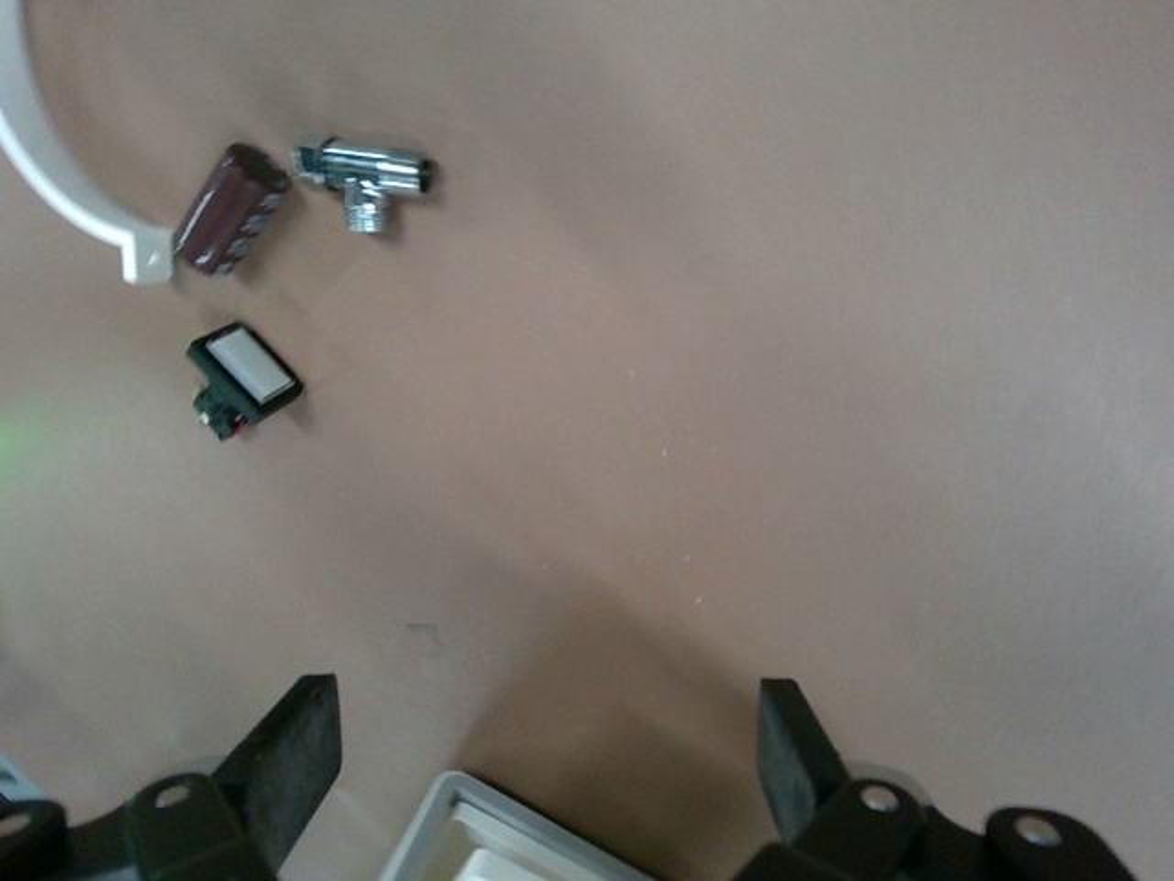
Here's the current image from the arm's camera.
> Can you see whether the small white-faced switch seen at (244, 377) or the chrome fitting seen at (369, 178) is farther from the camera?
The farther one is the small white-faced switch.
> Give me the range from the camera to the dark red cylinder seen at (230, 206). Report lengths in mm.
The depth is 329 mm.
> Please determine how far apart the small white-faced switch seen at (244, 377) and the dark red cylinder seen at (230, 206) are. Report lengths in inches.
3.3 in
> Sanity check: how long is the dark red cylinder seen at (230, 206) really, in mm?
It measures roughly 66 mm.
